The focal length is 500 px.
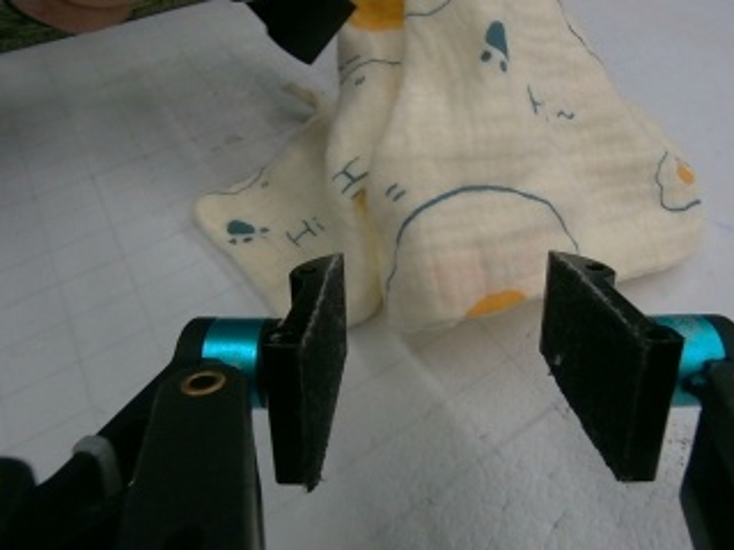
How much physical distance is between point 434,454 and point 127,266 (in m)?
0.134

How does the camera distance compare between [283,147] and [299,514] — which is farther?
[283,147]

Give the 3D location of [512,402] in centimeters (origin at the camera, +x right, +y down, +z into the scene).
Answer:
(4.4, 3.9, 14.9)

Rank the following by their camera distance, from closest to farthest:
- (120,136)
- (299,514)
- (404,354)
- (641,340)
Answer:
1. (641,340)
2. (299,514)
3. (404,354)
4. (120,136)

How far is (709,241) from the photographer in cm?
18.4

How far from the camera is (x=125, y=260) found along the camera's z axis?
197mm

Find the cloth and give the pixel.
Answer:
(505, 161)

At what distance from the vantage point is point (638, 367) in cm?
6.4

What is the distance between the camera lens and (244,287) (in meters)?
0.184

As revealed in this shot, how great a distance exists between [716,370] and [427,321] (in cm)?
8.8

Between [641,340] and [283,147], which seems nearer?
[641,340]

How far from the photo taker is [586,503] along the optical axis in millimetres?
130

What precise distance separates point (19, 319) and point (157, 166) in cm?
8.8

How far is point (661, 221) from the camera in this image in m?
0.175

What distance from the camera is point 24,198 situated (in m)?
0.225

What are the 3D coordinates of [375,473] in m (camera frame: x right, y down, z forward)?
(0.002, 0.055, 0.139)

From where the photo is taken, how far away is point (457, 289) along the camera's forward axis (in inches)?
5.64

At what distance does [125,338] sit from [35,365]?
0.028 metres
